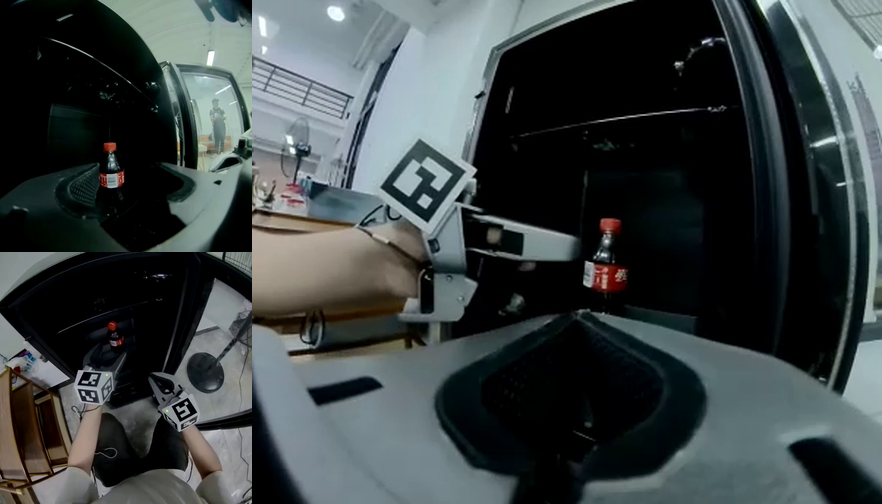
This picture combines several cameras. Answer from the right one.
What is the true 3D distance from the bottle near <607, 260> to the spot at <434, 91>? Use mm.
1640 mm
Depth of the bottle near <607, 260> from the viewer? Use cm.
29.0 cm
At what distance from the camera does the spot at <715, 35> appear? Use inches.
5.8 in
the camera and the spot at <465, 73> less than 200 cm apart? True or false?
true
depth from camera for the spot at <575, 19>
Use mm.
195 mm
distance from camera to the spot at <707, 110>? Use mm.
174 mm
